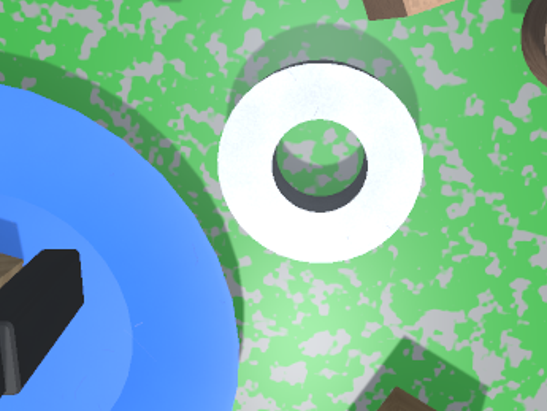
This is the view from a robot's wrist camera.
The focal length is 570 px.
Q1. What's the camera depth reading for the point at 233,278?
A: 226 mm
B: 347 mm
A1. A

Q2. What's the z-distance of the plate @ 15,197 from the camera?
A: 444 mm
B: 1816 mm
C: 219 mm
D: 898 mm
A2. C

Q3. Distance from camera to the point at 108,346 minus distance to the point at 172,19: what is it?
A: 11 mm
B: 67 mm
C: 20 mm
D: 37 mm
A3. D

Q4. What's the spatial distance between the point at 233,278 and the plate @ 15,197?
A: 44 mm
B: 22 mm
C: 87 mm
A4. C

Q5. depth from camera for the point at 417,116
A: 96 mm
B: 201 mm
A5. B

